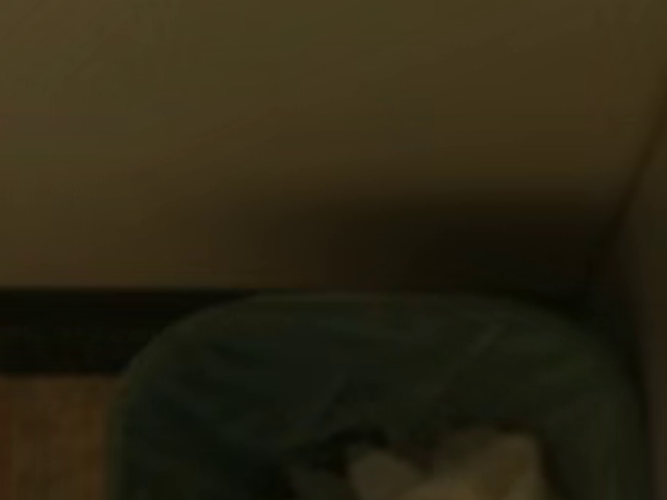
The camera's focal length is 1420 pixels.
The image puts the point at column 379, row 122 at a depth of 25 inches.
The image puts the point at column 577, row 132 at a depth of 25 inches.
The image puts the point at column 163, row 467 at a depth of 28 inches.
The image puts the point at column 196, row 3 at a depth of 21 inches.
